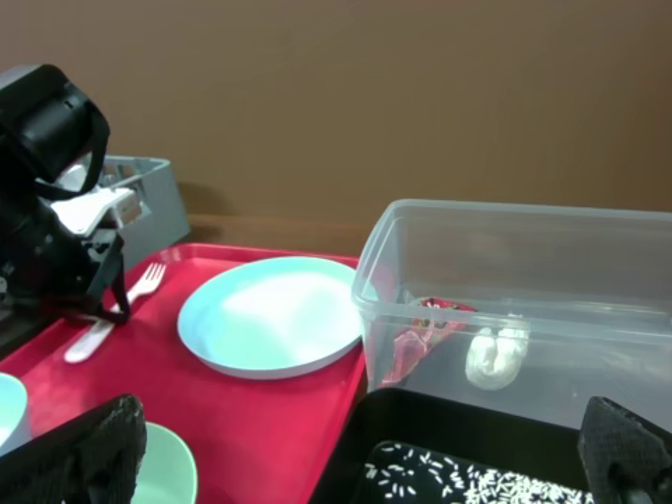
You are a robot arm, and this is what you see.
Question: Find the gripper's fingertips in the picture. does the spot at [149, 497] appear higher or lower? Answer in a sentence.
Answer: The spot at [149, 497] is lower in the picture.

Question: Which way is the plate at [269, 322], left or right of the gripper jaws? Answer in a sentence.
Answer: It's left for the plate at [269, 322].

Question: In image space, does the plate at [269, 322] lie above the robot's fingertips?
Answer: Yes.

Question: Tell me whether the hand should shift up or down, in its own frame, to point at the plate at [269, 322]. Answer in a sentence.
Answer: The gripper should go down.

